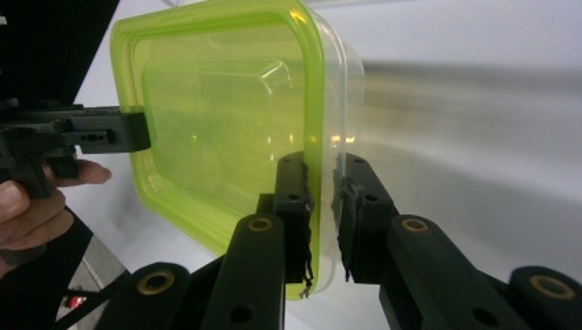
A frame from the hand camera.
Relative to the camera, the surface at (520, 33) sits at a depth of 0.14m.
Measured in 3D, the distance from the surface at (463, 83) to the surface at (520, 33) is 0.03m.
From the surface at (536, 99) to the surface at (177, 234) it is 0.24m.
The surface at (522, 124) appears at a camera distance of 0.13m.
The straight-line distance between the surface at (401, 149) and the surface at (522, 124) is 0.05m.
Between the surface at (401, 149) and the surface at (177, 234), the one lying at greater depth is the surface at (177, 234).
From where the picture was taken, the surface at (463, 83) is about 0.15m away.
